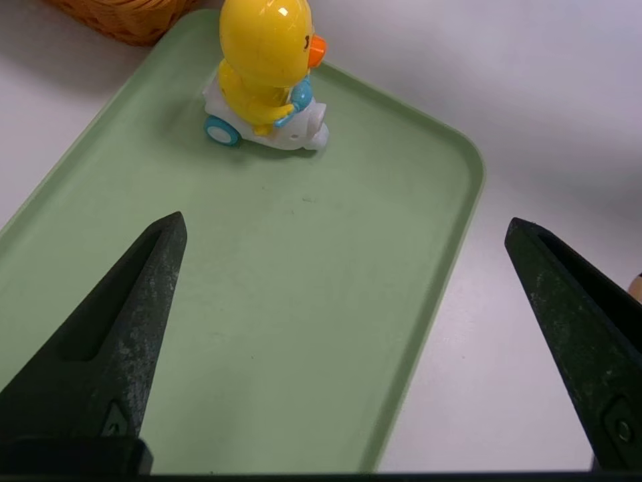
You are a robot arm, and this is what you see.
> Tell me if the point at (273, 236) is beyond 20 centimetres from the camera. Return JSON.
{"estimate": true}
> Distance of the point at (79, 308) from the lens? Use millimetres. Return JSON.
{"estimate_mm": 84}
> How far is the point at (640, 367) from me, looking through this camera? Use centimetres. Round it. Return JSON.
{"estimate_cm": 7}
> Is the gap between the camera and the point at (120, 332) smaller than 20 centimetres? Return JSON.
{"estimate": true}
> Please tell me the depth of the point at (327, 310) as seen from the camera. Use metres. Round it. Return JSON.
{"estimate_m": 0.29}
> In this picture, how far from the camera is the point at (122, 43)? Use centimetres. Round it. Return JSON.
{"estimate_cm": 33}
